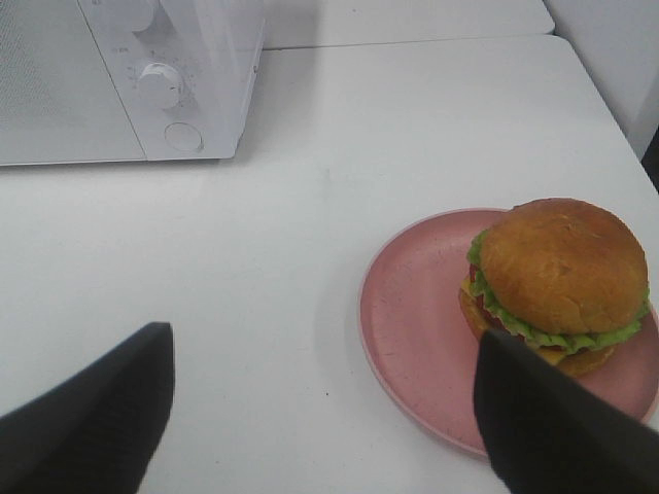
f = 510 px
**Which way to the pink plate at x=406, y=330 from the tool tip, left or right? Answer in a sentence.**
From the hand's current position, the pink plate at x=406, y=330 is to the right.

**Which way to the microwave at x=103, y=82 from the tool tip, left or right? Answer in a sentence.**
From the hand's current position, the microwave at x=103, y=82 is to the left.

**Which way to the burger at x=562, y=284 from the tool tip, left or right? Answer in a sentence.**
From the hand's current position, the burger at x=562, y=284 is to the right.

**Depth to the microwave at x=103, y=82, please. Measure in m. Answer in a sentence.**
Seen from the camera, the microwave at x=103, y=82 lies at a depth of 0.470 m.

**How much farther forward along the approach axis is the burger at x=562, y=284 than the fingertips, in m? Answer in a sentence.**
Moving straight along its axis, the tool tip reaches the level of the burger at x=562, y=284 after 0.168 m.

